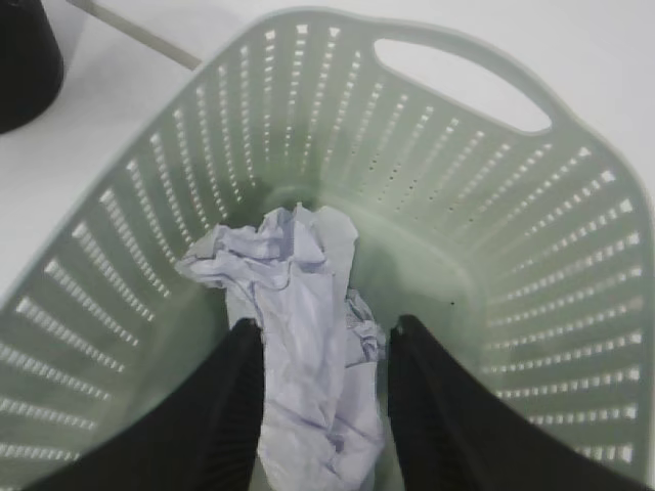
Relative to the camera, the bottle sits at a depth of 0.219 meters.
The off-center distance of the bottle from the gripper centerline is 0.124 meters left.
